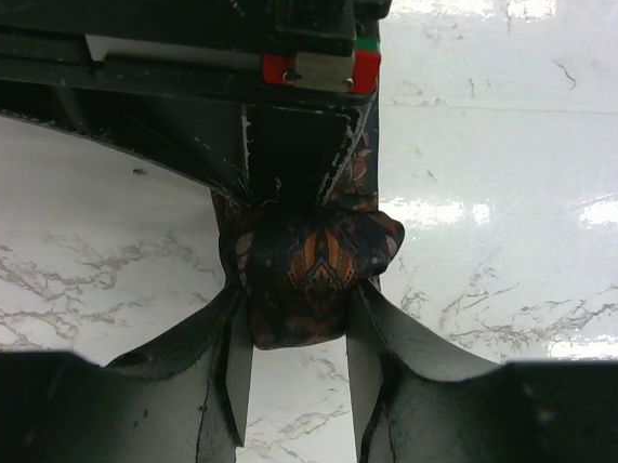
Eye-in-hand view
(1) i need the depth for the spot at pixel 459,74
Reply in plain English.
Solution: Its depth is about 154 millimeters.
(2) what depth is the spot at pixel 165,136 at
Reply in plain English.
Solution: That's 102 millimeters.
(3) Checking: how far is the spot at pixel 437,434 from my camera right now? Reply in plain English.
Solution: I'd estimate 56 millimeters.
